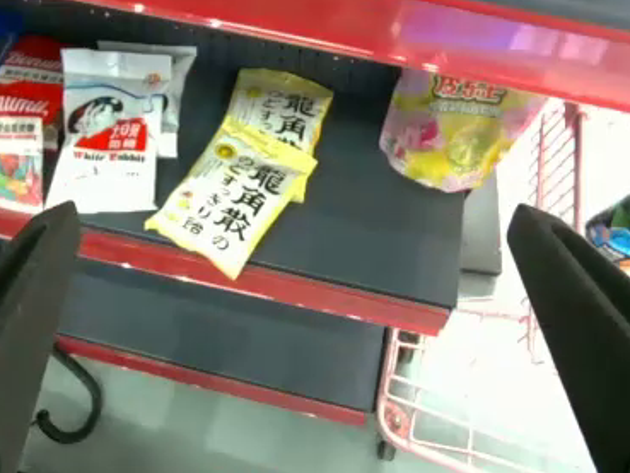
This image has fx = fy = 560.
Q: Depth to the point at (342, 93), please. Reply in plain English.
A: 79.4 cm from the camera.
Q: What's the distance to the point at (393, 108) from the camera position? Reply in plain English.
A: Approximately 71.9 cm.
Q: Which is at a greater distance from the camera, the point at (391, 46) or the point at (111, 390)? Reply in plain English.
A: It would be the point at (111, 390).
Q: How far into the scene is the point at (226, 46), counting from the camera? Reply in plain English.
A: I'd say 76.3 cm.
